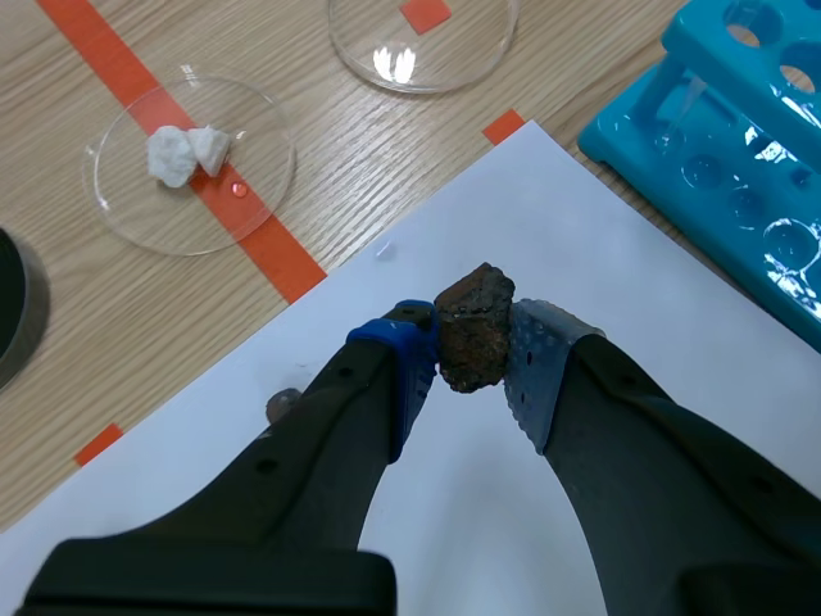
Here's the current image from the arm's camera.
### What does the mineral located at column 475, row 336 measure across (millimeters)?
19

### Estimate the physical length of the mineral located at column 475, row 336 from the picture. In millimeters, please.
36

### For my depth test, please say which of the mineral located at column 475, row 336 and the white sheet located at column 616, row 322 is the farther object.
white sheet

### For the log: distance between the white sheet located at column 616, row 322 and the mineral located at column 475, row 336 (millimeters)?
95

